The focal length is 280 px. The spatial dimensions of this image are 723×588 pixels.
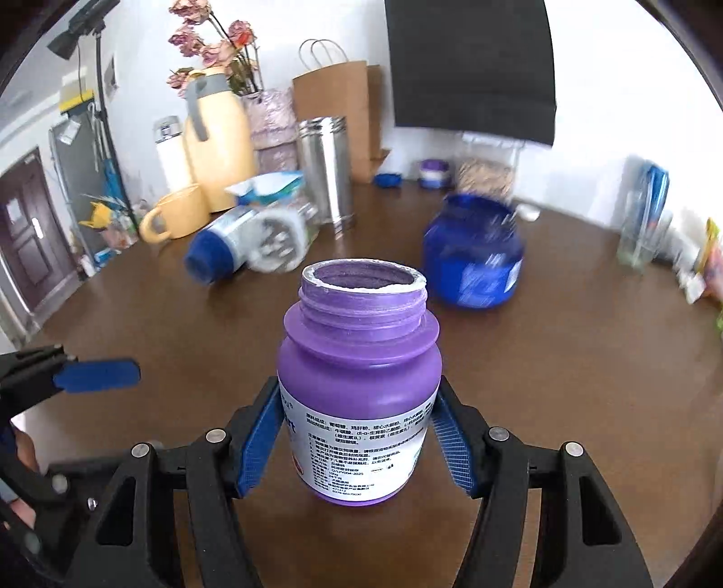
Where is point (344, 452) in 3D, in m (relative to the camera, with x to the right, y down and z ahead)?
(-0.005, 0.050, 0.086)

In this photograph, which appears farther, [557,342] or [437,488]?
[557,342]

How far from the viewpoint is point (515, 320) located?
0.212m

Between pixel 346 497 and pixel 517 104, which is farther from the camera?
pixel 517 104

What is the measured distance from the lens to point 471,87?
273 millimetres

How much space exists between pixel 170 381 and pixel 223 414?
0.227 feet

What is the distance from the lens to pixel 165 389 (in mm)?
186

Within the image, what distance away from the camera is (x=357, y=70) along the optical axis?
38.6cm

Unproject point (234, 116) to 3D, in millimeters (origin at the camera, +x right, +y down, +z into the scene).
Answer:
(-233, -361, 399)

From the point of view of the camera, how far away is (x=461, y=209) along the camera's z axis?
20.5 centimetres

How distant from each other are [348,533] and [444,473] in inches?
2.47

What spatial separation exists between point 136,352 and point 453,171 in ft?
1.917

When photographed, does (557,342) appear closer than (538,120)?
Yes

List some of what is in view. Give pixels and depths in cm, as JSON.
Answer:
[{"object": "purple plastic bottle", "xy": [359, 385], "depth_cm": 7.9}, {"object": "yellow jug", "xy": [217, 136], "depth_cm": 39.4}]

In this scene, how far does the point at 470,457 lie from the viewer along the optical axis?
6.7 cm

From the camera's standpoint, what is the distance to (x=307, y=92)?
463 millimetres

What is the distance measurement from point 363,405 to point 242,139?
54.9 cm

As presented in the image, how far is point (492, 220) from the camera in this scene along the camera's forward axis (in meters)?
0.188
